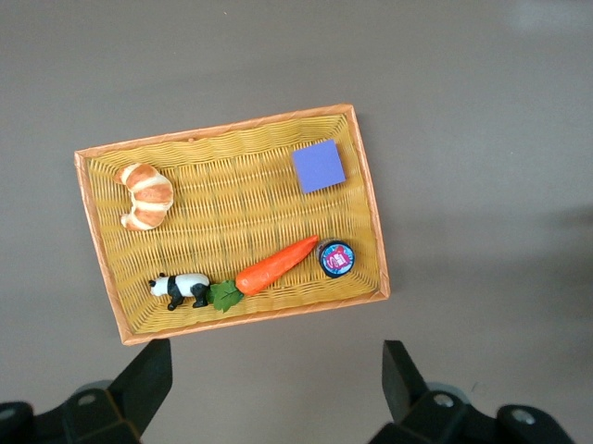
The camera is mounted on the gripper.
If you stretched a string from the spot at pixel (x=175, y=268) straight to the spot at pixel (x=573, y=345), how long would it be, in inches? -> 26
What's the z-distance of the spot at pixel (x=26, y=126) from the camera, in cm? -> 55
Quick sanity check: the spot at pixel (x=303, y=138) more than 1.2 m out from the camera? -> No.
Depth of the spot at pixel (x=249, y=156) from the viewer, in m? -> 0.56
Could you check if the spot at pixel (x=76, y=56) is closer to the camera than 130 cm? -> Yes.
